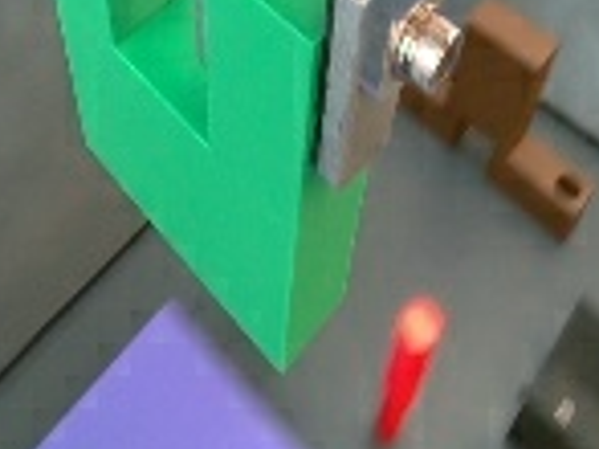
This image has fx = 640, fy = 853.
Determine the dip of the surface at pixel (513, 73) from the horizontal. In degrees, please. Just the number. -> 90
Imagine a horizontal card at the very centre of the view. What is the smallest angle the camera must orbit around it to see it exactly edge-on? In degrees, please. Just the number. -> 52
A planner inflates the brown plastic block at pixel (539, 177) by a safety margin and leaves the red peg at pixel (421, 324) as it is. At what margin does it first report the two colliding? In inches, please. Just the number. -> 7.0
